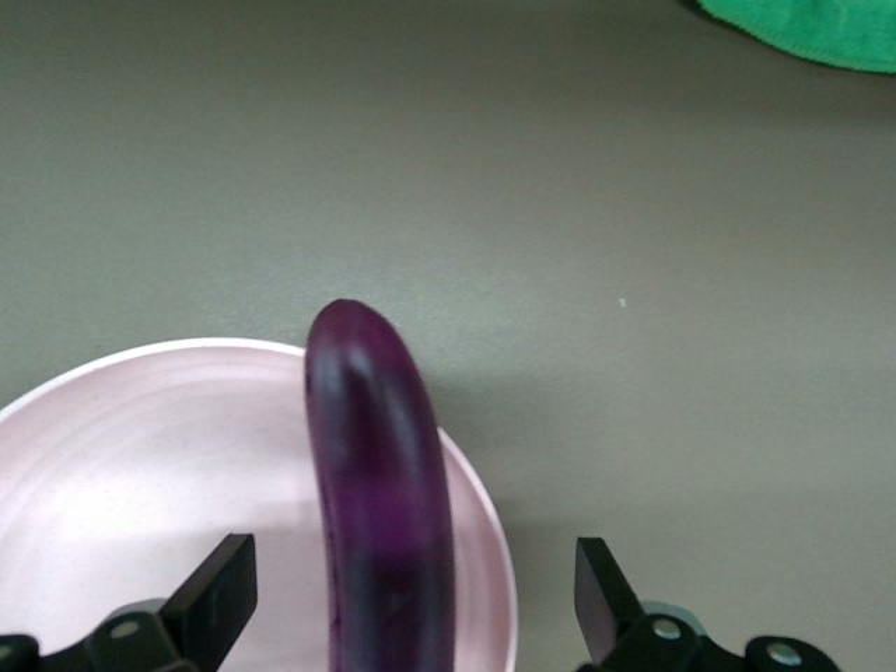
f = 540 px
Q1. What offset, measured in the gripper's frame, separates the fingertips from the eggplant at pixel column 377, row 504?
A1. Estimate: 0.010 metres left, 0.018 metres up and 0.012 metres back.

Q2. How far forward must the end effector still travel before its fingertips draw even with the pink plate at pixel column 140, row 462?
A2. Roughly 0.021 metres ahead of the tips.

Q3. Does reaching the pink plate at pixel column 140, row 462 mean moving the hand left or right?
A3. Looks like left.

